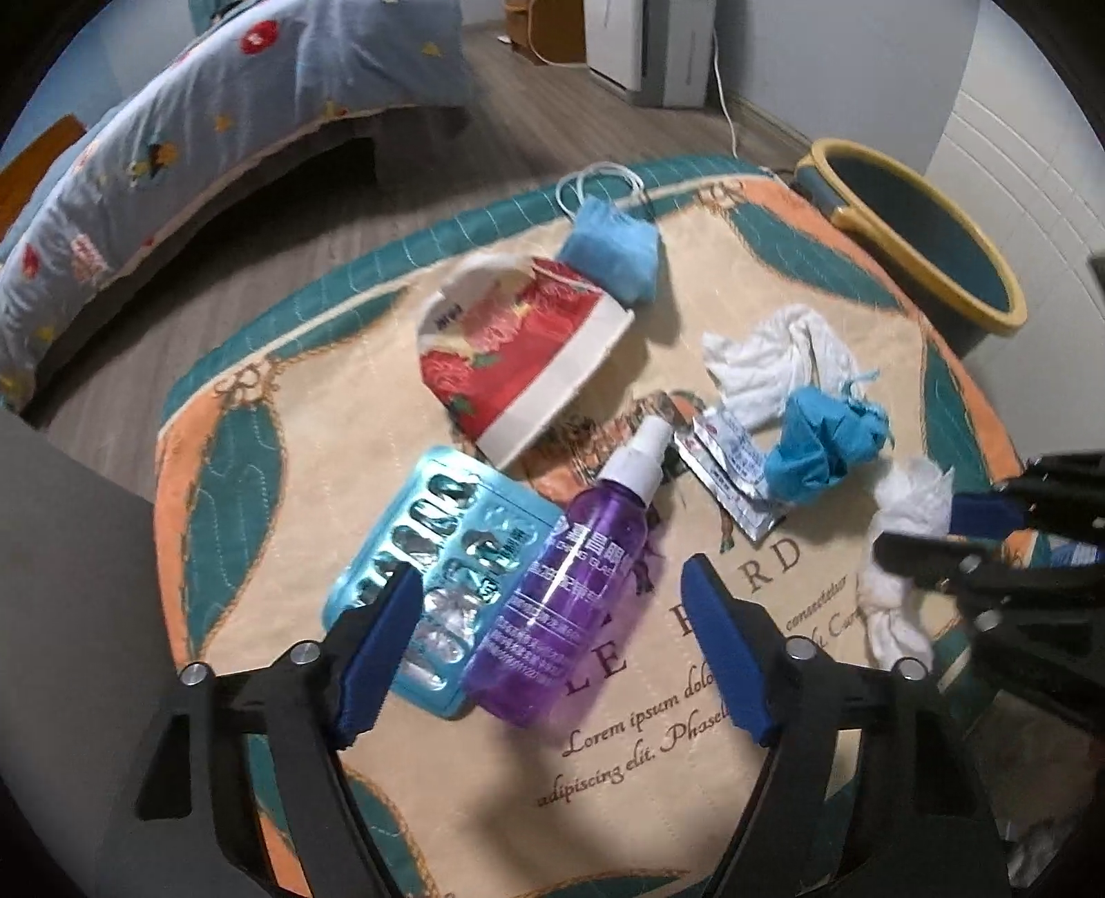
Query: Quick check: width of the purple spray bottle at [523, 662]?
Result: about 30mm
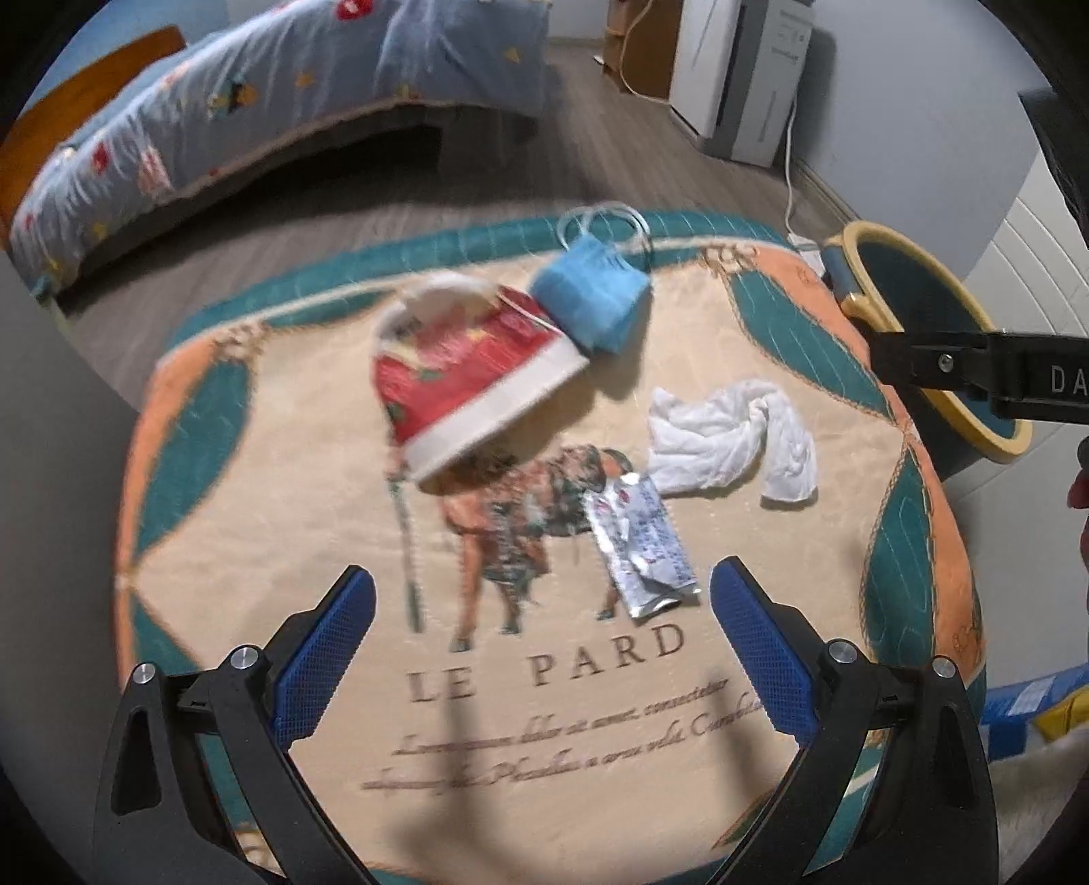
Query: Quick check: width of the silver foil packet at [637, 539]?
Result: about 31mm
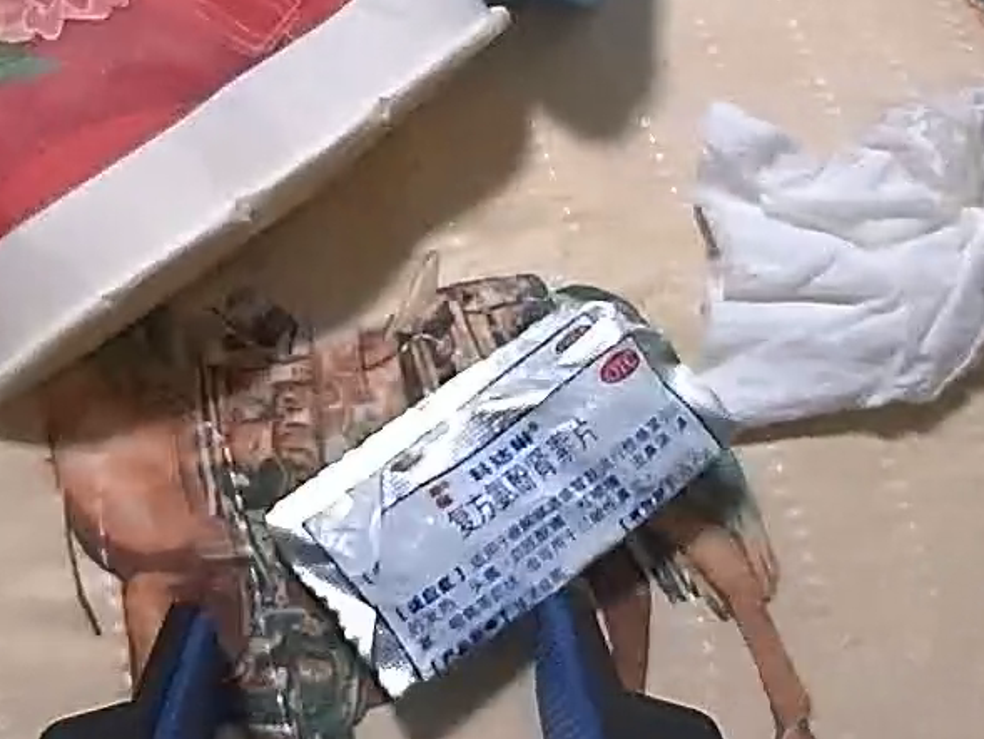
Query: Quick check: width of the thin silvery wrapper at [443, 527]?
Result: about 29mm
